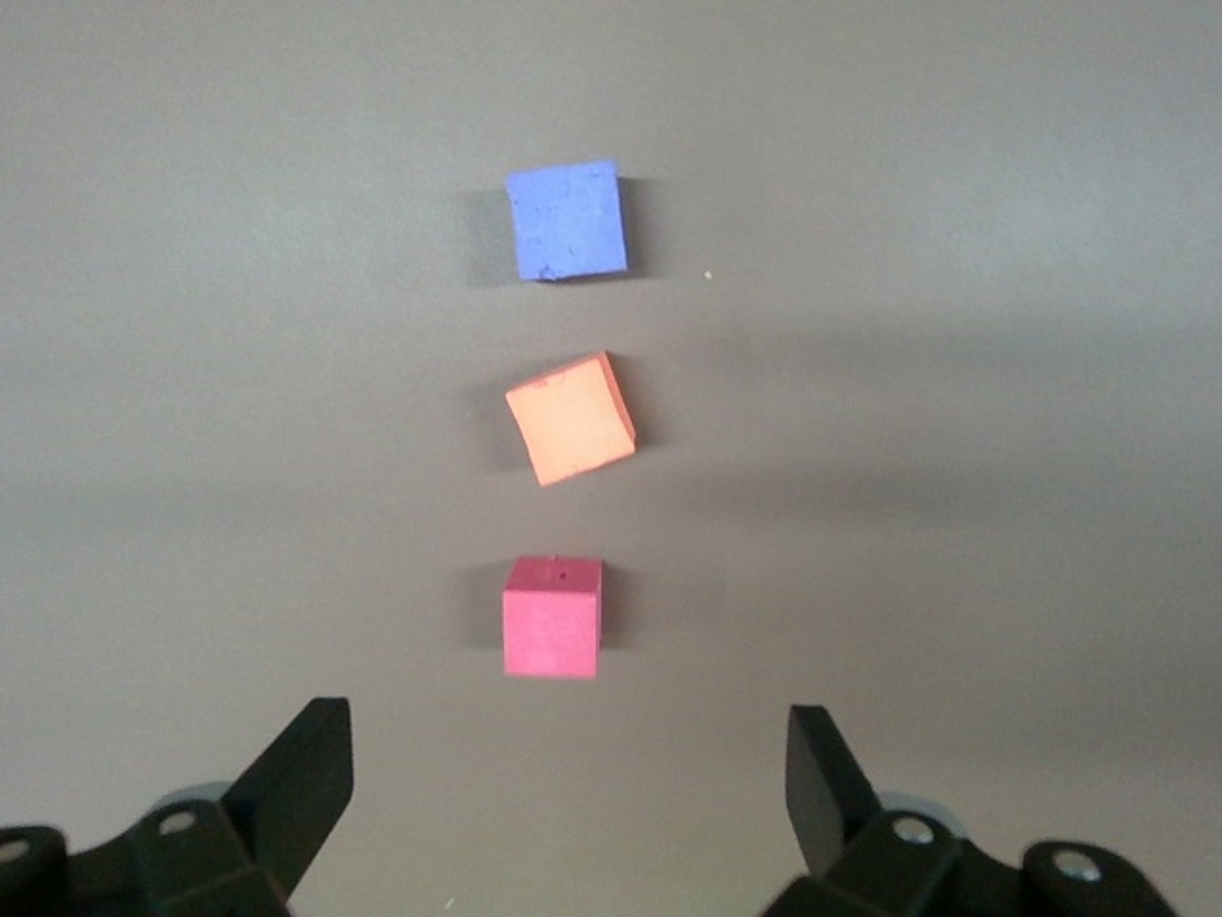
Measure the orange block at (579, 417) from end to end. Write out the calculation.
Real size ≈ 6.5 cm
Endpoints: (524, 439), (622, 401)
Apparent size = √((622 − 524)² + (439 − 401)²) = 105 px
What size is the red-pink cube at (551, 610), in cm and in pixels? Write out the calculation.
Real size ≈ 8.0 cm
Endpoints: (551, 558), (551, 677)
Apparent size = 677 − 558 = 119 px
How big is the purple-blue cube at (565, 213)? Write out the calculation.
Real size ≈ 5.9 cm
Endpoints: (560, 167), (574, 275)
Apparent size = √((574 − 560)² + (275 − 167)²) = 109 px
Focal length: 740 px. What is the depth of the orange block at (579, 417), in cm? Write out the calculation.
Depth = focal length × real size ÷ apparent size = 740 × 6.5 ÷ 105 = 45.8 cm
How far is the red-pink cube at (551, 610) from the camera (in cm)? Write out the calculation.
Depth = focal length × real size ÷ apparent size = 740 × 8.0 ÷ 119 = 49.7 cm
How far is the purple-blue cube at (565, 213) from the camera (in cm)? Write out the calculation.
Depth = focal length × real size ÷ apparent size = 740 × 5.9 ÷ 109 = 40.1 cm
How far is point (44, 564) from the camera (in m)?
0.538
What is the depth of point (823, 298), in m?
0.476
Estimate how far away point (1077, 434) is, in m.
0.492
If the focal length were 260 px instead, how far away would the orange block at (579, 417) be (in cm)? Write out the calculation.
Depth = focal length × real size ÷ apparent size = 260 × 6.5 ÷ 105 = 16.1 cm
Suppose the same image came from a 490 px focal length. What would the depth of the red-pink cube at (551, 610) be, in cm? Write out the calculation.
Depth = focal length × real size ÷ apparent size = 490 × 8.0 ÷ 119 = 32.9 cm
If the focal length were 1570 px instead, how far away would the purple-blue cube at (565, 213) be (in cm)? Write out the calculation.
Depth = focal length × real size ÷ apparent size = 1570 × 5.9 ÷ 109 = 85.0 cm
